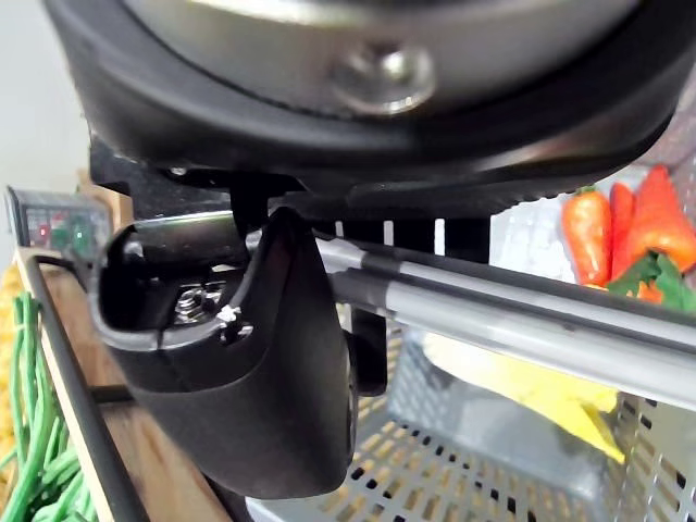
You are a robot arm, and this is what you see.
the spot at pixel 305,460 z distance from camera: 69 mm
farther of the spot at pixel 335,468 and the spot at pixel 85,394: the spot at pixel 85,394
nearer the camera, the spot at pixel 177,442 or the spot at pixel 457,454: the spot at pixel 177,442
distance from camera to the spot at pixel 380,190: 63 mm
the spot at pixel 643,385 range from camera: 69 mm
